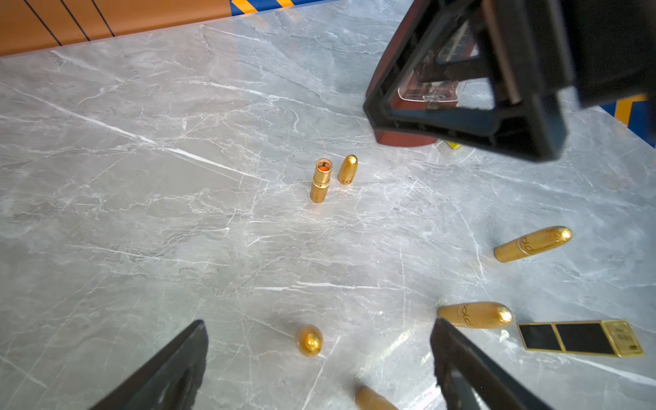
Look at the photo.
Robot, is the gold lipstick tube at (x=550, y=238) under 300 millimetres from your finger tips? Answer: Yes
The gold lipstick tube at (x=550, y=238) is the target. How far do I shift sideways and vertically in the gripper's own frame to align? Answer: Right 213 millimetres, down 38 millimetres
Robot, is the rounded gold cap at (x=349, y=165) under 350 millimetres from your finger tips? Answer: Yes
